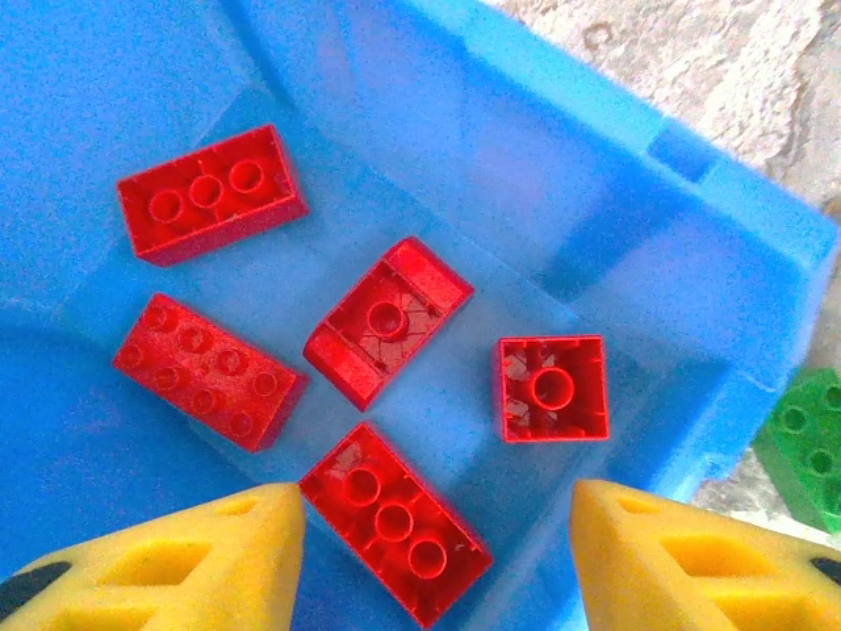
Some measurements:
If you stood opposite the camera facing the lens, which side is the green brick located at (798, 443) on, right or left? left
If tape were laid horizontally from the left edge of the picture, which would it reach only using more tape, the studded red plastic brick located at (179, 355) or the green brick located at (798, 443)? the green brick
